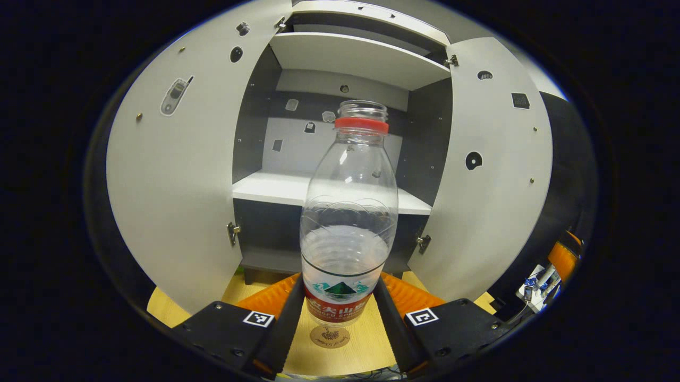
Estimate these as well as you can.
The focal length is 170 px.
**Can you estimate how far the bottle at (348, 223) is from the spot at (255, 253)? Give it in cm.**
It's about 37.4 centimetres.

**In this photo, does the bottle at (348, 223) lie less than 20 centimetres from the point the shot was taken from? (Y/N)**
Y

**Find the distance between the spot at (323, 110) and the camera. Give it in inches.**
Approximately 20.5 inches.

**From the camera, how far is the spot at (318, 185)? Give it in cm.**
9.2 centimetres from the camera.

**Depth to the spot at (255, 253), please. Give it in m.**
About 0.356 metres.

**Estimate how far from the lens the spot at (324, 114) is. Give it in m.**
The depth is 0.527 metres.

